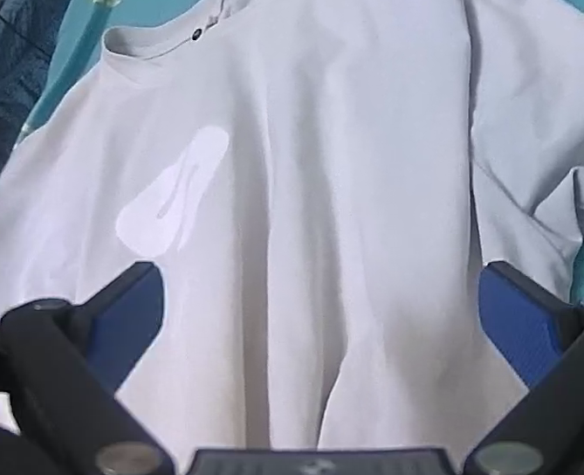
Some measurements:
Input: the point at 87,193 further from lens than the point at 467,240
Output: yes
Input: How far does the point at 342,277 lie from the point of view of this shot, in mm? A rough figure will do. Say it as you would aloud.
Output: two hundred fifty-seven millimetres
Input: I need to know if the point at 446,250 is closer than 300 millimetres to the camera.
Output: yes
